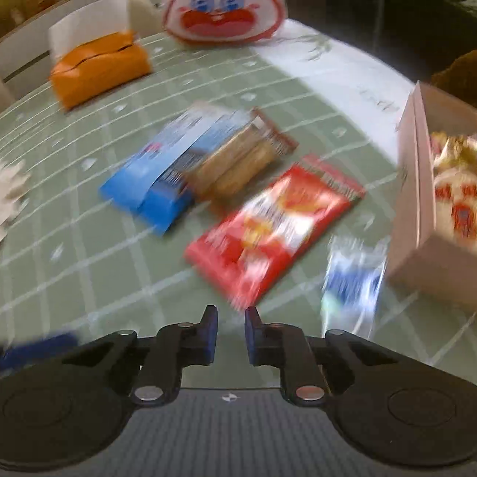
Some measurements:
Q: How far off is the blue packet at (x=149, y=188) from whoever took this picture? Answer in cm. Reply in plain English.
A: In this image, the depth of the blue packet at (x=149, y=188) is roughly 21.8 cm.
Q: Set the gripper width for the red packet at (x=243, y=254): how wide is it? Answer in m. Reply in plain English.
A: The span of the red packet at (x=243, y=254) from edge to edge is 0.056 m.
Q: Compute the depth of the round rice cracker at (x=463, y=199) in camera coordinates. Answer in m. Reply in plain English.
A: The round rice cracker at (x=463, y=199) has a depth from the camera of 0.152 m.
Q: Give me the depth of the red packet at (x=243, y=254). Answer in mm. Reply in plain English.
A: The range from the camera to the red packet at (x=243, y=254) is 186 mm.
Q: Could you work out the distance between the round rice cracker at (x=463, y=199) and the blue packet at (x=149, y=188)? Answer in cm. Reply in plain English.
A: Measured in 3D, the distance from the round rice cracker at (x=463, y=199) to the blue packet at (x=149, y=188) is 25.6 cm.
